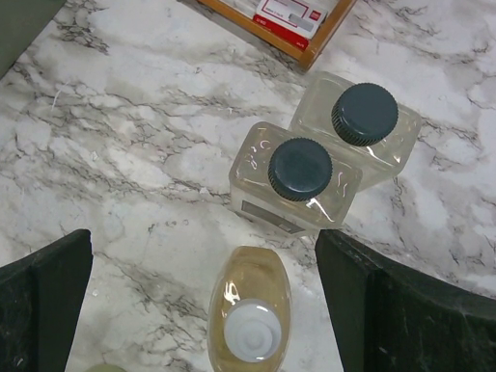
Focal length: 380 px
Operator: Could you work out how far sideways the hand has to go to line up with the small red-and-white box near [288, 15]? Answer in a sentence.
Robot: The arm's lateral step to align the jaws with the small red-and-white box near [288, 15] is 3.2 inches to the right.
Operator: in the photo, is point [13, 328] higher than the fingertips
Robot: No.
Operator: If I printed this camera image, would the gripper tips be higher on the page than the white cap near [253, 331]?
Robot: Yes.
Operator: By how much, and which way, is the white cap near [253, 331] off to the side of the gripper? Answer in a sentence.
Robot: In the left-right direction, the white cap near [253, 331] is displaced from the claw by 0.9 inches to the right.
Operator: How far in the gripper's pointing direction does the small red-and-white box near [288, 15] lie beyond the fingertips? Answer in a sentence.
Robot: The axial distance from the jaws to the small red-and-white box near [288, 15] is 12.3 inches.
